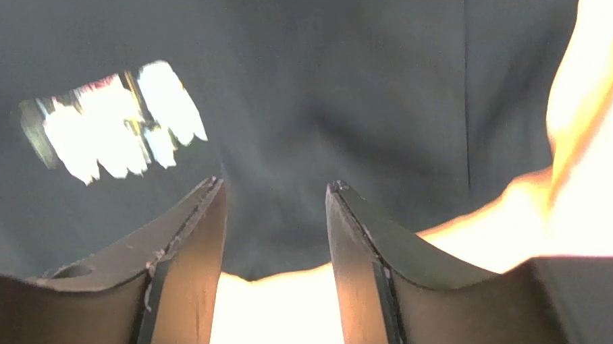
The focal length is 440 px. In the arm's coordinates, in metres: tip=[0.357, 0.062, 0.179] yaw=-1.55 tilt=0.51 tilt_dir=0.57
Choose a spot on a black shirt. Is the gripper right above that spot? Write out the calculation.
Black shirt: at (335, 25)
Going straight down, the gripper lands at: (345, 58)
Gap right in the image ≈ -0.008 m
Gap up in the image ≈ 0.021 m
Image right, in the arm's axes = (cos(yaw), sin(yaw)) = (cos(-1.55), sin(-1.55)) = (0.021, -1.000)
Image up, in the arm's axes = (-sin(yaw), cos(yaw)) = (1.000, 0.021)
Move = gap right × image right + gap up × image up = -0.008 × (0.021, -1.000) + 0.021 × (1.000, 0.021) = (0.021, 0.008) m
Goal = tip + move = (0.357, 0.062) + (0.021, 0.008) = (0.378, 0.070) m
Distance to move = √(0.021² + 0.008²) = 0.022 m
Lined up (within 0.02 m)? 0.022 ≥ 0.02, so no
